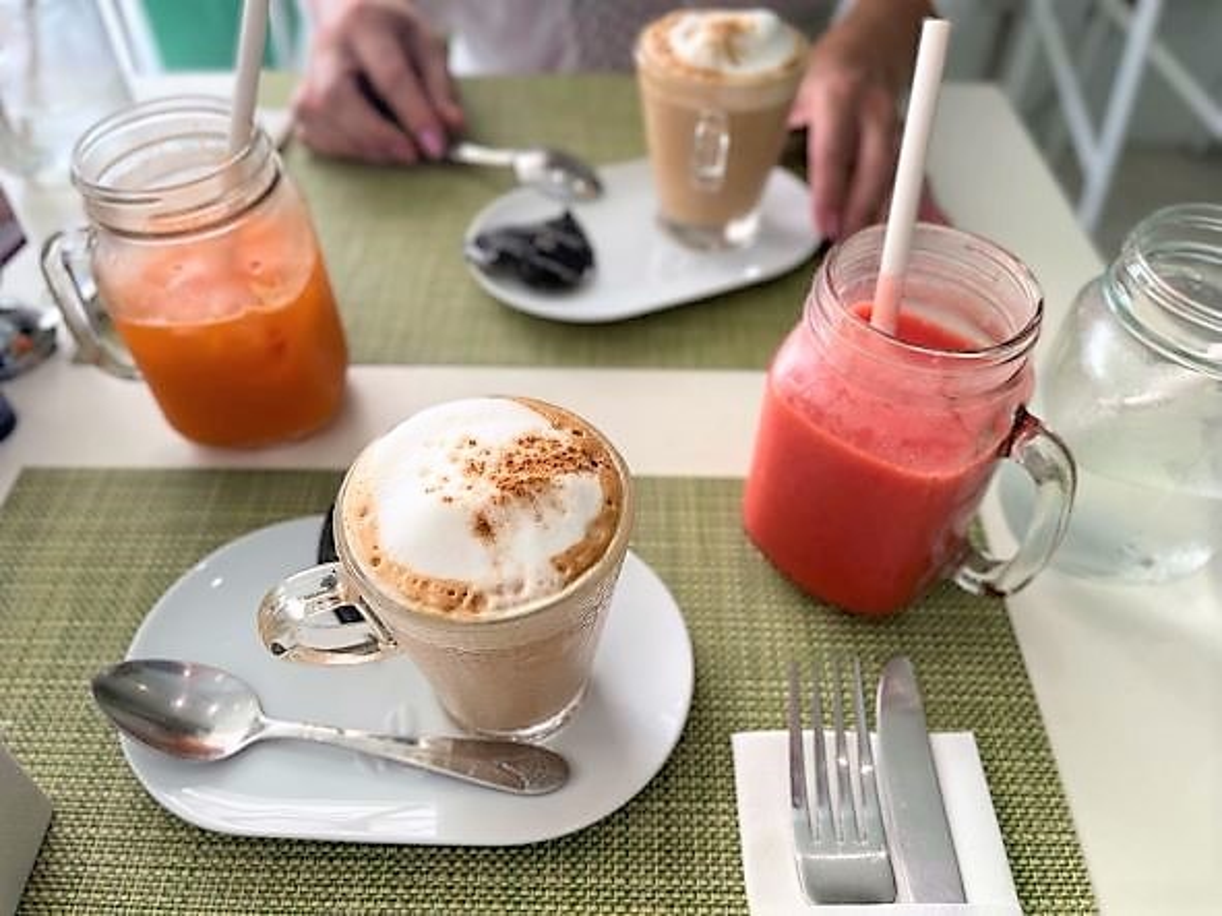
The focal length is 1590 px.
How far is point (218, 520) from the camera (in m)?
0.575
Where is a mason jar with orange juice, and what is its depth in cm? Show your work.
Position in the image: (201, 276)
Opposite edges: (114, 118), (288, 437)
Size in the image = sqrt((288 - 114)^2 + (437 - 118)^2) = 363 px
True size: about 13.0 cm
Distance from the camera = focal length * true size / size in the image = 1590 * 13.0 / 363 = 56.9 cm
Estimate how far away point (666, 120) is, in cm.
67.3
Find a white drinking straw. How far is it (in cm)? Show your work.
Position in the image: (908, 172)
Opposite edges: (879, 329), (937, 19)
Size in the image = sqrt((937 - 879)^2 + (329 - 19)^2) = 315 px
True size: about 9.5 cm
Distance from the camera = focal length * true size / size in the image = 1590 * 9.5 / 315 = 48.0 cm
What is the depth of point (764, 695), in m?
0.518
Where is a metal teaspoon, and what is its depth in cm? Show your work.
Position in the image: (242, 722)
Opposite edges: (94, 689), (565, 776)
Size in the image = sqrt((565 - 94)^2 + (776 - 689)^2) = 479 px
True size: about 15.0 cm
Distance from the camera = focal length * true size / size in the image = 1590 * 15.0 / 479 = 49.8 cm
